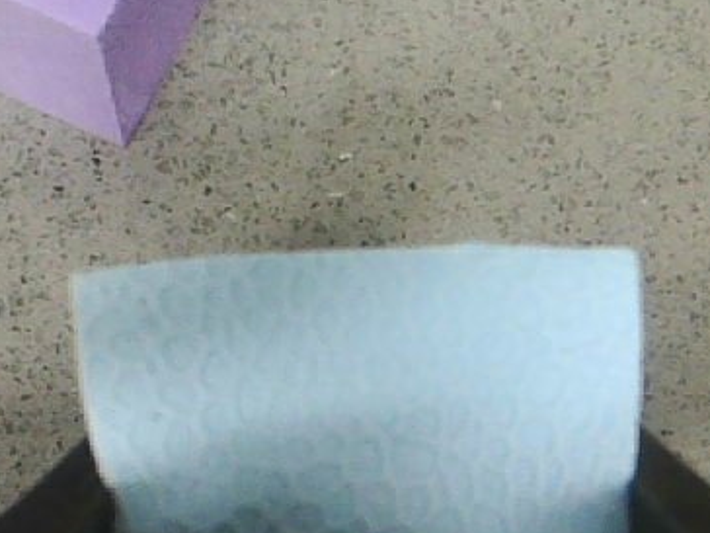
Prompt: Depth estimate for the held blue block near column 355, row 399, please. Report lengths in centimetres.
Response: 9.7 centimeters.

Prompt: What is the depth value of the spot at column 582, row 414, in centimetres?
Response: 9.8 centimeters.

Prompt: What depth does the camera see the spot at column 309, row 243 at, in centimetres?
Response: 25.2 centimeters.

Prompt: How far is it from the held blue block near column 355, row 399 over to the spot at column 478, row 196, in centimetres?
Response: 17.2 centimeters.

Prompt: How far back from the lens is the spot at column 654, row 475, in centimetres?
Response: 9.8 centimeters.

